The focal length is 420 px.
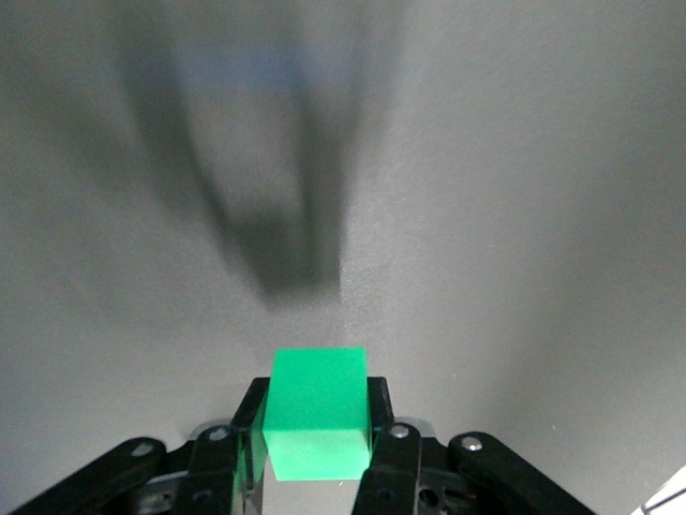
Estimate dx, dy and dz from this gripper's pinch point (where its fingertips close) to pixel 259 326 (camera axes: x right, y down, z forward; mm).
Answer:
(-32, -31, 37)

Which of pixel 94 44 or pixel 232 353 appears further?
pixel 232 353

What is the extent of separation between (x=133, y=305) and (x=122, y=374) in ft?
0.169

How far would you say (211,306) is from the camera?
0.191 meters

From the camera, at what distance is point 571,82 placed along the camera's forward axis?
145mm

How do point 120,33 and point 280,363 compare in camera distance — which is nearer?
point 120,33

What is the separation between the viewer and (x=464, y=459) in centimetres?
10.4

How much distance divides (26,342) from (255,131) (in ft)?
0.500

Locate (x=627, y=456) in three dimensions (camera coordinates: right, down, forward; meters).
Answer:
(0.225, 0.155, 0.329)

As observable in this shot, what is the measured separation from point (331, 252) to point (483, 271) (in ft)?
0.239

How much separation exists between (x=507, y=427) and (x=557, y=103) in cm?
22.0

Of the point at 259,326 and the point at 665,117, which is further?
the point at 259,326

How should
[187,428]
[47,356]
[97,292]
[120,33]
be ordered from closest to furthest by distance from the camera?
[120,33], [97,292], [47,356], [187,428]

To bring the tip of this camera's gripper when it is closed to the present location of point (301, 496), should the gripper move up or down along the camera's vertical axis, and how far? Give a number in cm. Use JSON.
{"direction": "down", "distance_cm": 11.6}

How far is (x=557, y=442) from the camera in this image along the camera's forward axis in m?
0.304

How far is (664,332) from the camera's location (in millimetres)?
236

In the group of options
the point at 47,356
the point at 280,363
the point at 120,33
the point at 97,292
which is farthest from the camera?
the point at 47,356

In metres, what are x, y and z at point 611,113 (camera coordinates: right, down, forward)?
(0.099, -0.055, 0.153)

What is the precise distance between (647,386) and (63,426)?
36.0cm

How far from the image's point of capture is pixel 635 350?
244 mm

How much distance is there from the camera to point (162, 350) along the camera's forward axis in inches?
8.07

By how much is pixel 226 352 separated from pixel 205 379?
0.082 feet

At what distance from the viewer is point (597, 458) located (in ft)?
1.072

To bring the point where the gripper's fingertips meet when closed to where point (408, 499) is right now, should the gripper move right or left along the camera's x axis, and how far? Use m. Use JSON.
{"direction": "right", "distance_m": 0.023}

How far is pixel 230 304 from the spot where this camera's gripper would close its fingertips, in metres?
0.066

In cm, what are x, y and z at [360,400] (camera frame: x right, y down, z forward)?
(0.5, 4.7, 14.0)

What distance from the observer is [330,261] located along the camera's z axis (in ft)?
0.597
